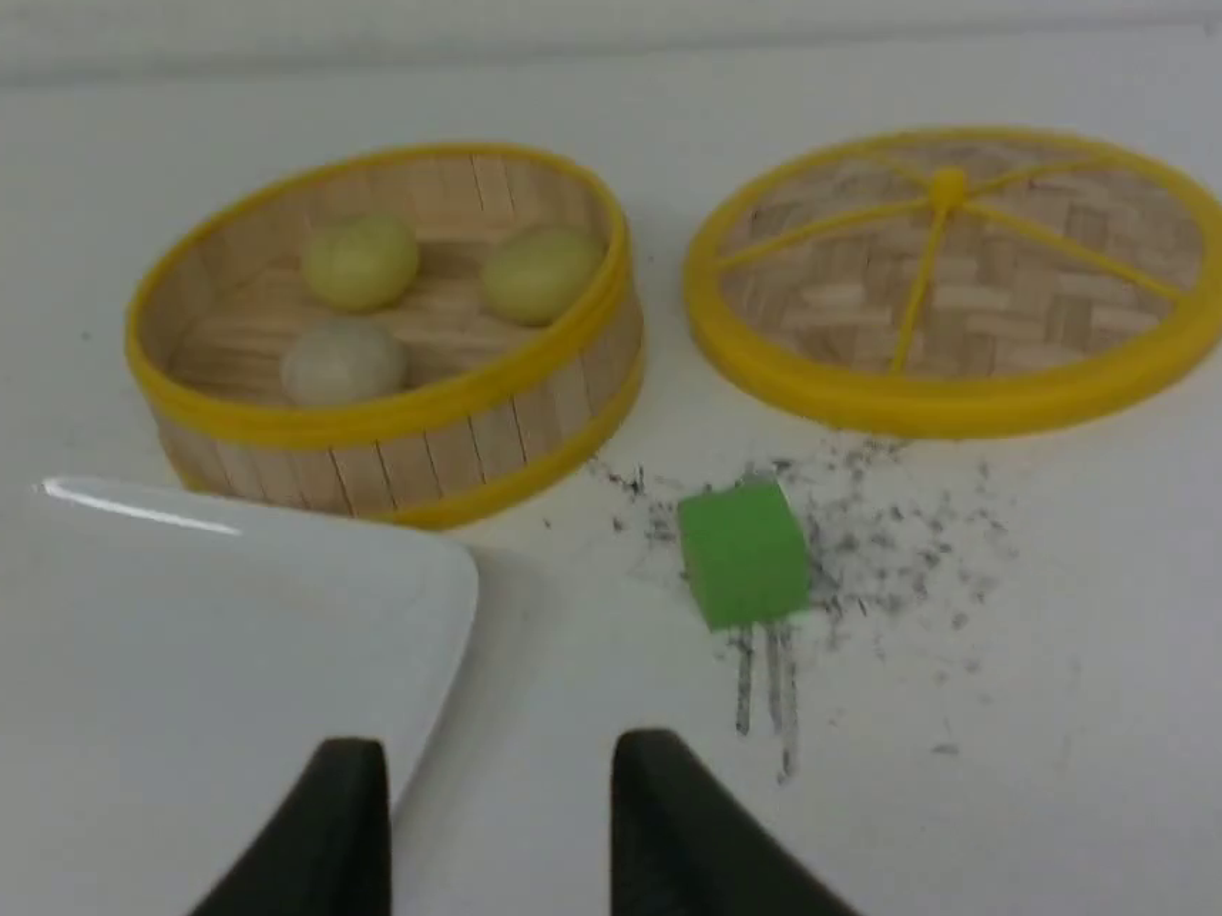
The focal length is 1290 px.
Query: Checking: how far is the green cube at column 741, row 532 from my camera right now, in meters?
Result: 0.429 m, roughly.
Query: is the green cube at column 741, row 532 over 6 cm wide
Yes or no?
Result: no
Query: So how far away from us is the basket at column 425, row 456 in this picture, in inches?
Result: 19.1 in, roughly.
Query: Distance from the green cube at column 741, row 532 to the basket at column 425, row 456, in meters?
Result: Just about 0.123 m.
